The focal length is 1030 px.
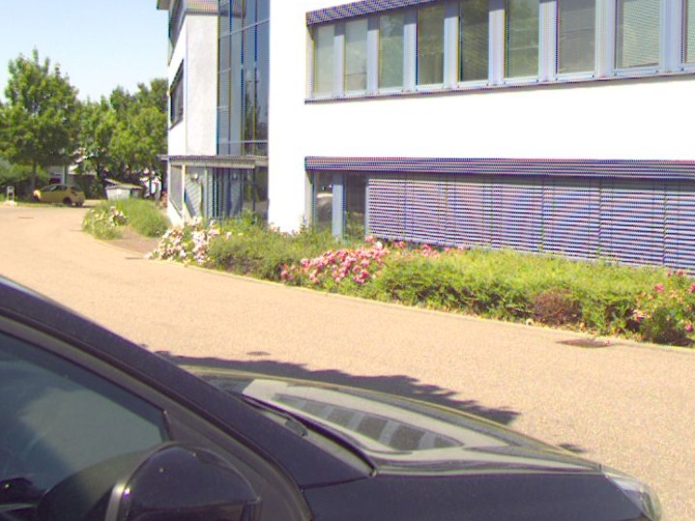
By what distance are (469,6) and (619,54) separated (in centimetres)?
554

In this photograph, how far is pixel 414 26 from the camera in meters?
20.4

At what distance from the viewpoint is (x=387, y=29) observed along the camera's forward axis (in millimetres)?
21154

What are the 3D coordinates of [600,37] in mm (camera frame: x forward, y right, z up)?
(16595, 4069, 3468)

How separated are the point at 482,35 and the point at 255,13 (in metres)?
9.44

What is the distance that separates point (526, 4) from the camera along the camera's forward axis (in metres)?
18.0

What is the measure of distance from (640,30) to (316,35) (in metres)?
8.79

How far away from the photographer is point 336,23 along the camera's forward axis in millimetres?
22503

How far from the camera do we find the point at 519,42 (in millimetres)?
18171

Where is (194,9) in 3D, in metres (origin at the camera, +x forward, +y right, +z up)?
(31.92, -4.84, 7.64)

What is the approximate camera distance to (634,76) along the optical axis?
1597 centimetres

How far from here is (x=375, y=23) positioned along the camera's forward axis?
21.5m

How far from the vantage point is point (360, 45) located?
72.3 ft

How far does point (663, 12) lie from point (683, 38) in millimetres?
505

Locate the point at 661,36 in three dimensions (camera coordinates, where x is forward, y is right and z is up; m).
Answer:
(15.86, 4.83, 3.33)

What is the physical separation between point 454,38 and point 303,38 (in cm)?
505

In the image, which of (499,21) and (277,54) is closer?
(499,21)

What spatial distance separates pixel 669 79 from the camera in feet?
50.6

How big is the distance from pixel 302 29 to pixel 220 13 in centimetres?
939
